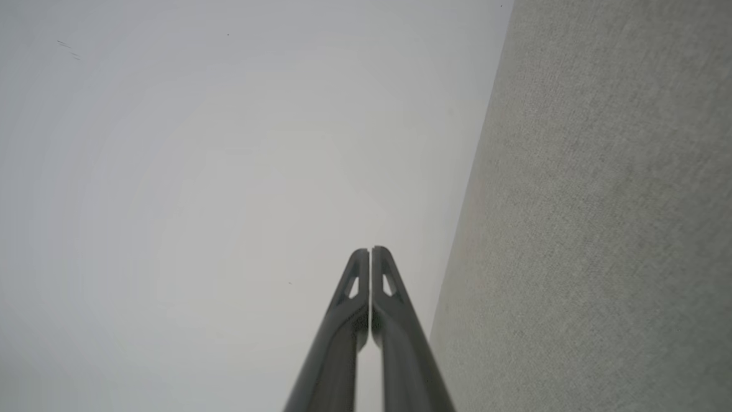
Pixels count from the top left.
The range from the camera to the surface at column 638, row 244 is 157 mm.
The surface at column 650, row 38 appears at a camera distance of 150 mm.
Of the surface at column 627, row 64 and the surface at column 674, row 55, the one in front from the camera's view is the surface at column 674, row 55.
A string stretched from the surface at column 640, row 378 to the surface at column 650, row 38 would measure 176 mm.
The surface at column 692, row 58 sits 129 mm from the camera.
In this image, the depth of the surface at column 658, row 310 is roughly 146 mm.
Measured from the camera, the surface at column 640, row 378 is 154 mm away.
